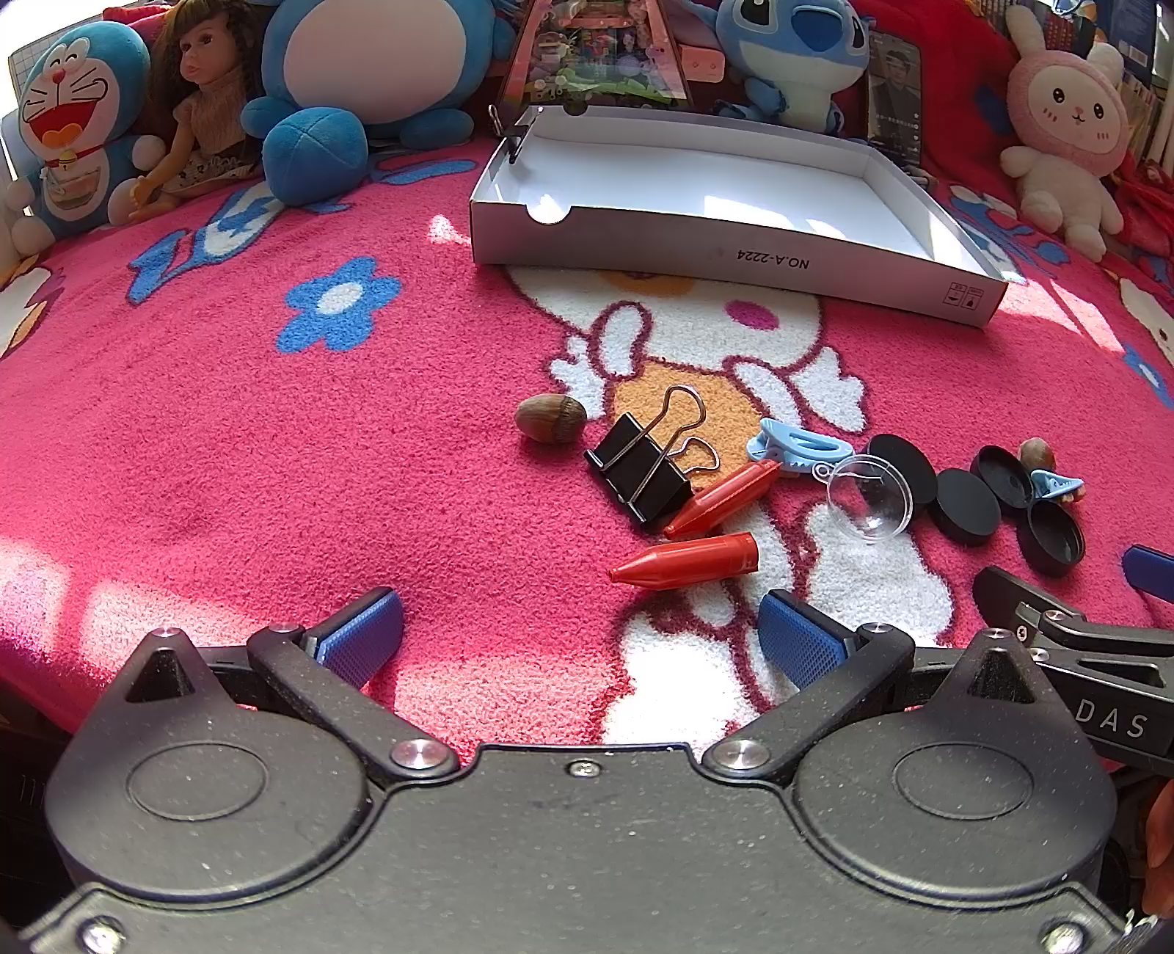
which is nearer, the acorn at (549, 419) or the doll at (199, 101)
The acorn

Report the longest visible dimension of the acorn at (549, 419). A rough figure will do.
Roughly 1 inch

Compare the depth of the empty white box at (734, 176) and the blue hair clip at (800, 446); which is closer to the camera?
The blue hair clip

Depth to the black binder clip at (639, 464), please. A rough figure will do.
Roughly 7 inches

